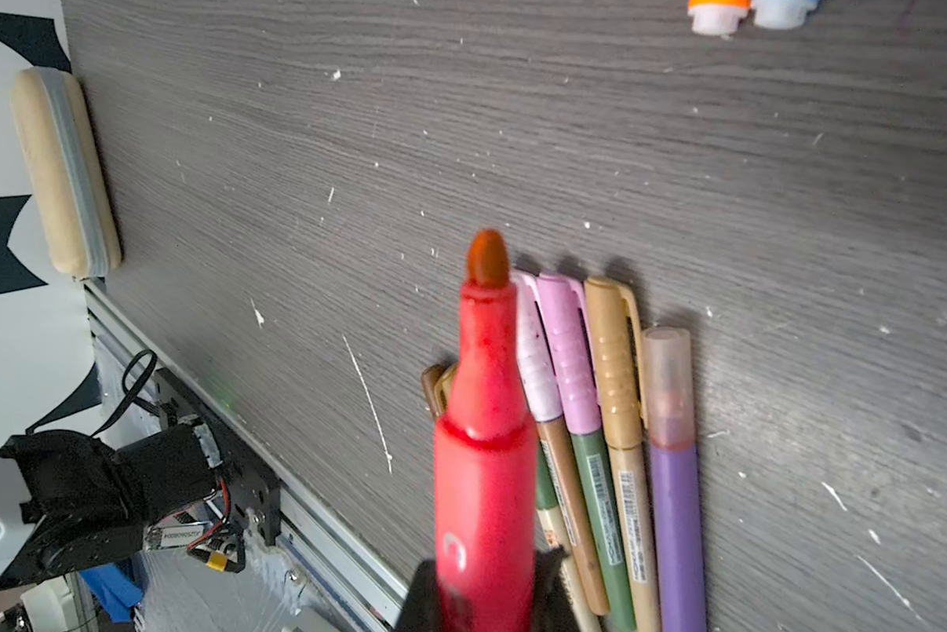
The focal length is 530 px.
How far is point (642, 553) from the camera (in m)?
0.19
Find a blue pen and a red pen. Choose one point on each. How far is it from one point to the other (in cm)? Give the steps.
Blue pen: pixel (781, 2), depth ~ 13.0 cm
Red pen: pixel (482, 434), depth ~ 7.0 cm
Difference in the image plane ~ 11.1 cm
Depth difference = 13.0 - 7.0 = 6.0 cm
Distance = sqrt(difference in the image plane**2 + depth difference**2) = sqrt(11.1**2 + 6.0**2) = 12.6 cm
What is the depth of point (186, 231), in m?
0.41
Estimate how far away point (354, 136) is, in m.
0.26
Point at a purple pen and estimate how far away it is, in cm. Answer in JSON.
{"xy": [666, 343], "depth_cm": 16.8}
